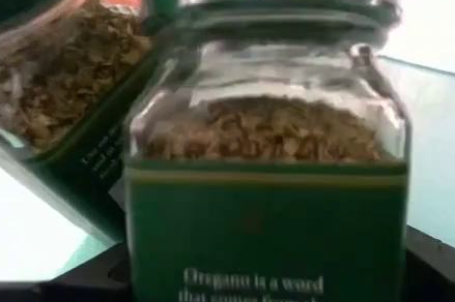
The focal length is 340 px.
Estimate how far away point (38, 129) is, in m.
0.08
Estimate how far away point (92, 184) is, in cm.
8.5
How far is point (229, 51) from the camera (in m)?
0.06
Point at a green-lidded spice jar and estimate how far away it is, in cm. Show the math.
Position in the image: (268, 124)
Edge pixels: (125, 167), (408, 167)
Apparent size = 408 - 125 = 283 px
Physical size ≈ 4.8 cm
Distance from the camera = focal length · physical size / apparent size = 340 · 4.8 / 283 = 5.8 cm
